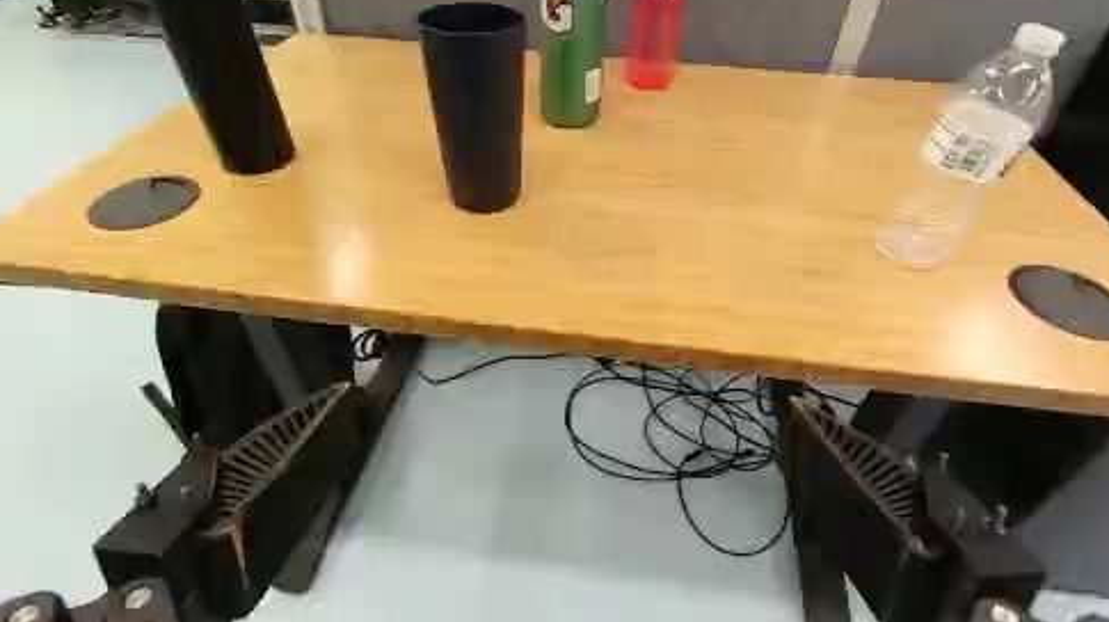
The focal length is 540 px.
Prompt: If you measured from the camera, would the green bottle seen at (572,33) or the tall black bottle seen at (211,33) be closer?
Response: The tall black bottle.

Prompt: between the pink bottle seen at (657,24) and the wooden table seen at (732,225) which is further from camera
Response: The pink bottle.

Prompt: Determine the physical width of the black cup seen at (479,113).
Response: About 78 mm.

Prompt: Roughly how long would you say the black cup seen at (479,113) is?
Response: About 184 mm.

